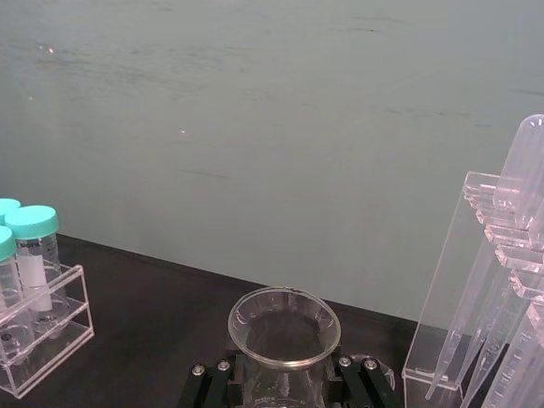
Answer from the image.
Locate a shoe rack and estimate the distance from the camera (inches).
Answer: Not in this picture
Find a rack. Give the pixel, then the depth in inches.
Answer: (24, 307), 10.1 inches
